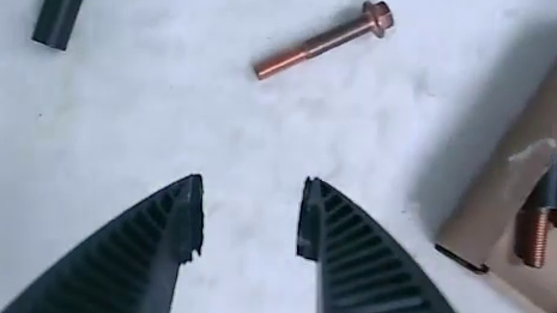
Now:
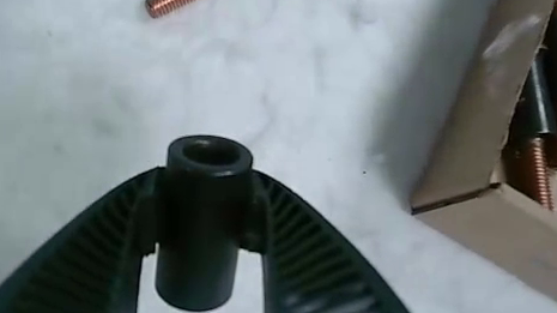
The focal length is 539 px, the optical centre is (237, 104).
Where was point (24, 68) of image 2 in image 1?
[160, 112]
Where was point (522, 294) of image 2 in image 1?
[503, 311]
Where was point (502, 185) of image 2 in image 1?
[489, 270]
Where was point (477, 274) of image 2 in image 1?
[473, 294]
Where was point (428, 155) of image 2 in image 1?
[456, 205]
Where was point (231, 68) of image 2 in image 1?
[313, 123]
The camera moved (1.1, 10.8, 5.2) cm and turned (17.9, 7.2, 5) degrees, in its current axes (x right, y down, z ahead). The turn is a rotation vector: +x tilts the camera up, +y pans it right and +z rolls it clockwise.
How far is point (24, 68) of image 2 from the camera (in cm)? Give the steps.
Same point in image 1: (160, 112)
Lens distortion: small
Corrected for the turn = (160, 112) rotated by (-17.9, -7.2, -5) degrees = (91, 300)
Disparity in y = 300 - 68 = 232 px
Pixels from centre = 300 - 104 = 196 px
Depth = (focal length · move down - pixels from centre · move ahead) / disparity = (539 · 10.8 - 196 · 5.2) / 232 = (5821.2 - 1019.2) / 232 = 4802 / 232 = 20.7 cm
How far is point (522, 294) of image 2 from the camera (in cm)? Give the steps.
Same point in image 1: (503, 311)
Lens distortion: small
Corrected for the turn = (503, 311) rotated by (-17.9, -7.2, -5) degrees = (489, 491)
Disparity in y = 491 - 294 = 197 px
Pixels from centre = 491 - 104 = 387 px
Depth = (focal length · move down - pixels from centre · move ahead) / disparity = (539 · 10.8 - 387 · 5.2) / 197 = (5821.2 - 2012.4) / 197 = 3808.8 / 197 = 19.3 cm
